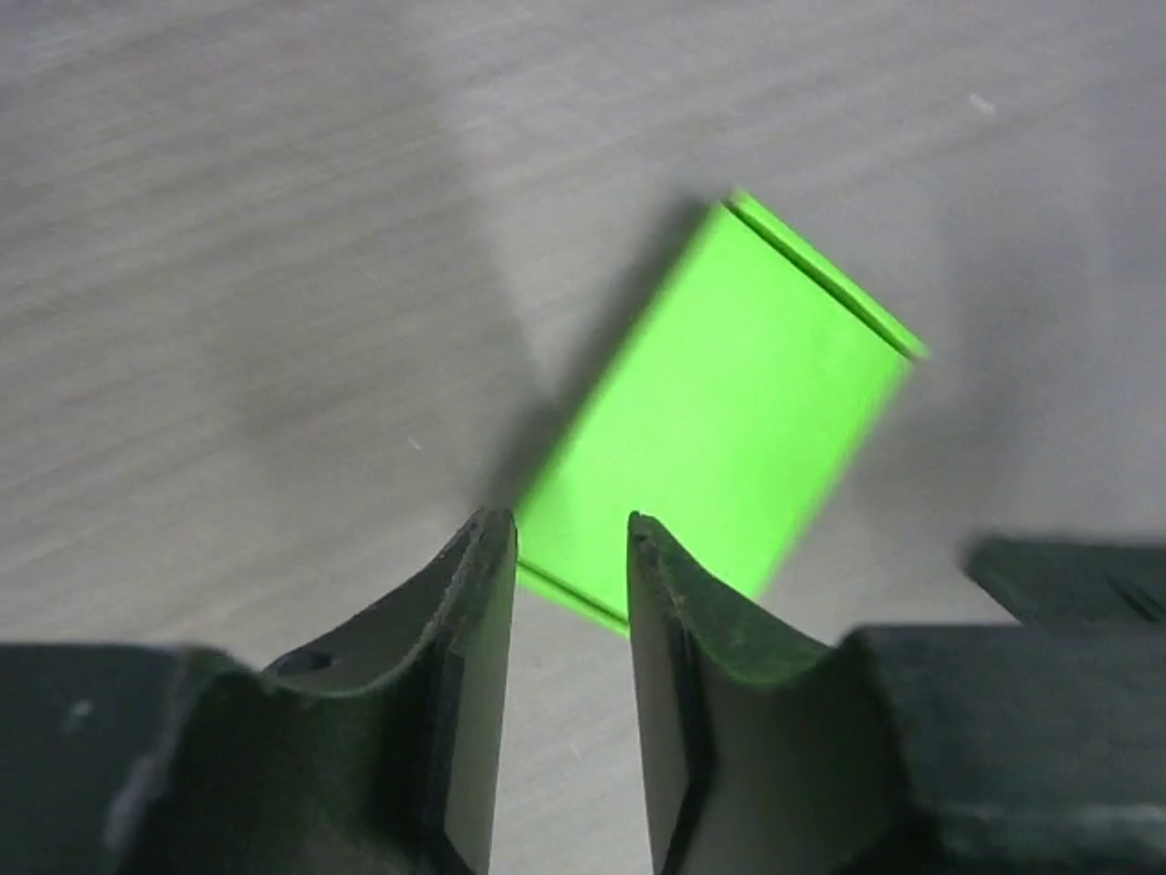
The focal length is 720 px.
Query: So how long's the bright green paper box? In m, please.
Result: 0.126 metres.
